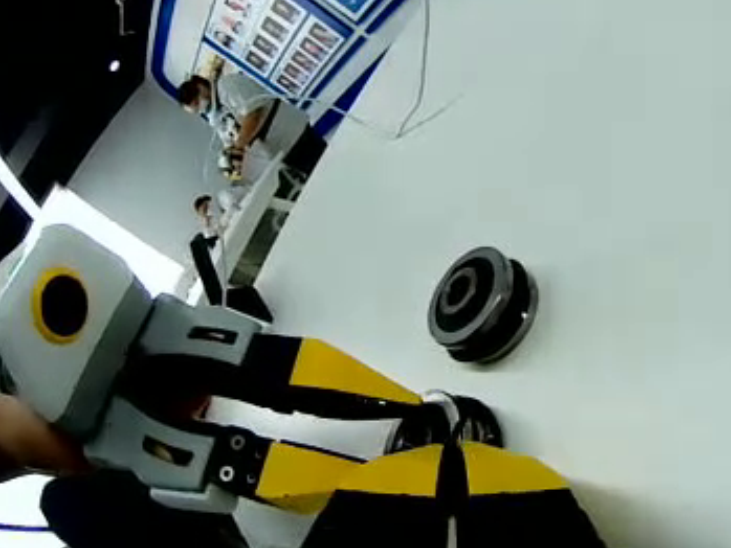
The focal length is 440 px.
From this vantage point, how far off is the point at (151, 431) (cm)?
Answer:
14.8 cm.
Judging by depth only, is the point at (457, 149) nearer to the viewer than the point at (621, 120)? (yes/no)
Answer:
No.
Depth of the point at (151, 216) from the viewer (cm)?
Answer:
432.3 cm.
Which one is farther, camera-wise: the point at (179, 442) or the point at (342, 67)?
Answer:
The point at (342, 67).
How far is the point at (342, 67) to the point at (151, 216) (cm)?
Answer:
263.1 cm.
